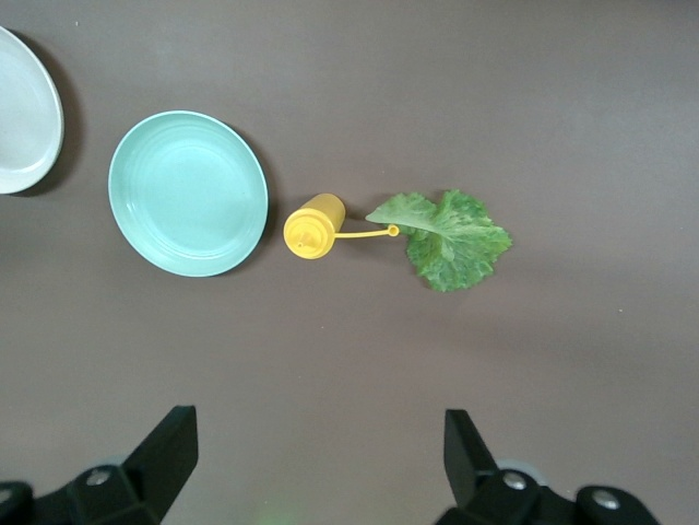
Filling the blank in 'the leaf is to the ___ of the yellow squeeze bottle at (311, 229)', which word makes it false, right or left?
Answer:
left
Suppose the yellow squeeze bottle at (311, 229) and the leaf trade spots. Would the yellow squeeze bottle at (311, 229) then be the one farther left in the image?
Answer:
no
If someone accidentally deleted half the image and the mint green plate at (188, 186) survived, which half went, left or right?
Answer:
right
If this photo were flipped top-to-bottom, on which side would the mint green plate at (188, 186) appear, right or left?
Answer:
left
